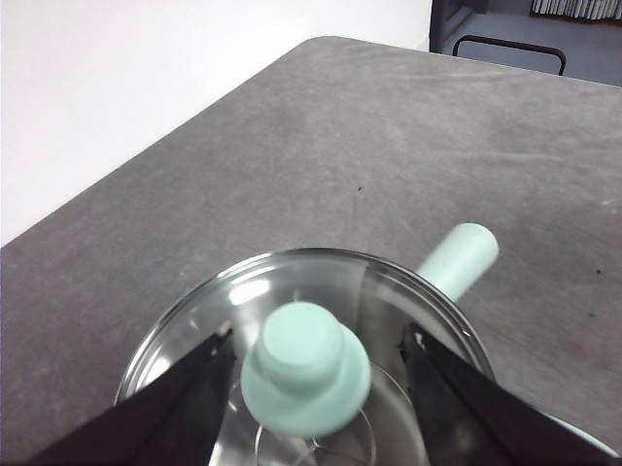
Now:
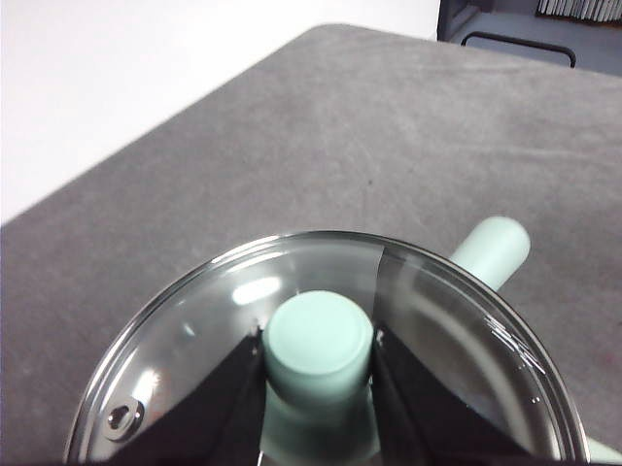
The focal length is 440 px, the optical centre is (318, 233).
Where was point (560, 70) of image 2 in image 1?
[540, 76]
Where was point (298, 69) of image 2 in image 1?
[292, 82]
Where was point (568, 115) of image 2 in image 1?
[547, 119]
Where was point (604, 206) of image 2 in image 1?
[578, 206]
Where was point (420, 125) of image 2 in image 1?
[407, 133]
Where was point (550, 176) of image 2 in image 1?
[528, 178]
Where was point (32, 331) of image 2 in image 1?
[49, 334]
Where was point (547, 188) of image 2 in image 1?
[525, 190]
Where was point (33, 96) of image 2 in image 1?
[44, 116]
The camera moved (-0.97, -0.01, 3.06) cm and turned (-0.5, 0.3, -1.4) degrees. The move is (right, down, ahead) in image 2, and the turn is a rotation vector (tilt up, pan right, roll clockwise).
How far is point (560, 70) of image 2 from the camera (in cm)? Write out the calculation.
Same point in image 1: (540, 76)
Lens distortion: small
With the camera's turn undone = (540, 76) rotated by (0.5, -0.3, 1.4) degrees = (542, 78)
Shift in x = 542 - 560 = -18 px
Pixels from centre = 542 - 318 = 224 px
Depth = (focal length * move right - pixels from centre * move ahead) / shift = (440 * (-0.97) - 224 * 3.06) / (-18) = (-426.8 - 685.44) / (-18) = -1112.24 / (-18) = 61.8 cm
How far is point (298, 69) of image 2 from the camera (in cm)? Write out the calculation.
Same point in image 1: (292, 82)
Lens distortion: small
With the camera's turn undone = (292, 82) rotated by (0.5, -0.3, 1.4) degrees = (293, 77)
Shift in y = 77 - 69 = 8 px, too small to triangulate
Estimated depth ≈ 66.0 cm
